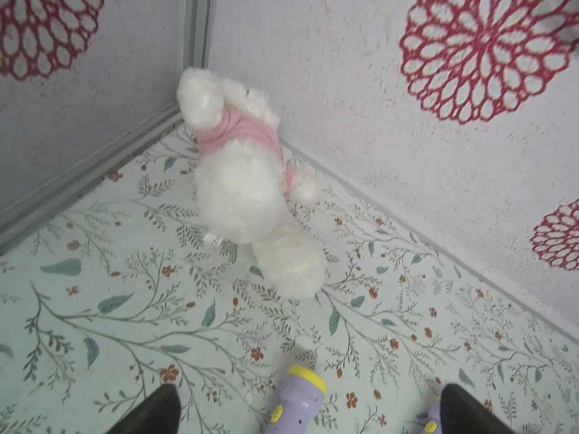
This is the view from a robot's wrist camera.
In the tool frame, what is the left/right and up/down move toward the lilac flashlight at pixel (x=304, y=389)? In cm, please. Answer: 1.0 cm left, then 15.9 cm down.
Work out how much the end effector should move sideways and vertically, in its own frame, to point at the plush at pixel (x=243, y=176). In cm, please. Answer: 5.1 cm left, then 3.8 cm up.
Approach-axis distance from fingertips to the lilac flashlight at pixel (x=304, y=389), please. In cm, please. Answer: Approximately 12.2 cm.
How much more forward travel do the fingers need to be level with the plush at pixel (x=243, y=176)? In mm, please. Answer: Approximately 137 mm.
